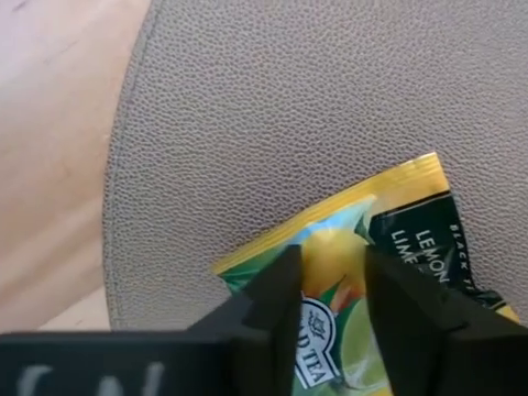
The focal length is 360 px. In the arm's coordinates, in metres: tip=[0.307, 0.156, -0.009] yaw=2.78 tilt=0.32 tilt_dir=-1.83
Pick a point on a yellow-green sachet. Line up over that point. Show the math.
Yellow-green sachet: pixel (418, 229)
Spot straight below the gripper: (335, 263)
Offset right in the picture ~ 0.025 m
Offset up in the picture ~ 0.011 m
Picture right, in the arm's axes = (cos(yaw), sin(yaw)) = (cos(2.78), sin(2.78)) = (-0.935, 0.354)
Picture up, in the arm's axes = (-sin(yaw), cos(yaw)) = (-0.354, -0.935)
Move = offset right * picture right + offset up * picture up = 0.025 * (-0.935, 0.354) + 0.011 * (-0.354, -0.935) = (-0.027, -0.001) m
Target = tip + move = (0.307, 0.156) + (-0.027, -0.001) = (0.280, 0.155) m
Distance to move = sqrt((-0.027)**2 + (-0.001)**2) = 0.027 m
Lined up before moving (within 0.02 m)? 0.027 >= 0.02, so no
